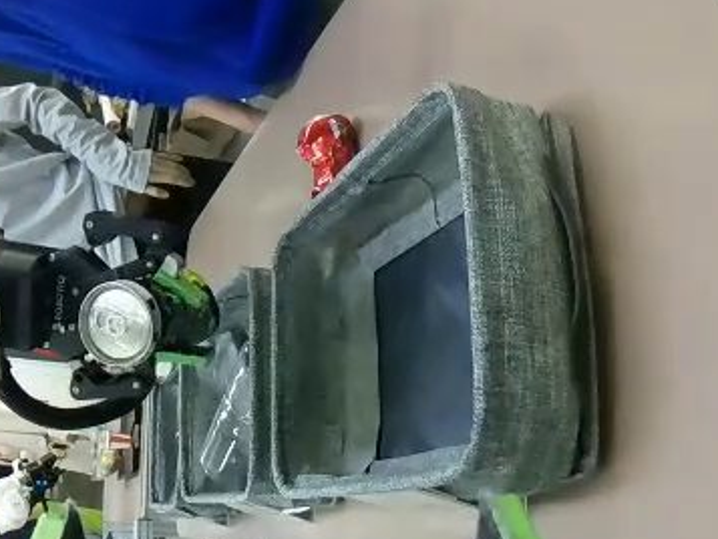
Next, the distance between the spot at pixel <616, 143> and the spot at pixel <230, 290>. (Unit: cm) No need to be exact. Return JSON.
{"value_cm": 46}
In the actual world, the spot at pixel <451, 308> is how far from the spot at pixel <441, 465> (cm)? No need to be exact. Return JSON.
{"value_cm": 11}
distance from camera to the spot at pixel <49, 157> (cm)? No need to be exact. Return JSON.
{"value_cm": 131}
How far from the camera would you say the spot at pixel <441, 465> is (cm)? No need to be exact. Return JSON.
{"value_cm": 48}
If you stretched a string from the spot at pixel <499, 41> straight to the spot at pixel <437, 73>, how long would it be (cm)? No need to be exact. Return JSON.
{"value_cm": 9}
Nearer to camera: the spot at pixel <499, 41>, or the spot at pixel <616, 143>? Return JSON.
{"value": "spot at pixel <616, 143>"}
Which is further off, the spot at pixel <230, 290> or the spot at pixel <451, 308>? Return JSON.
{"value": "spot at pixel <230, 290>"}
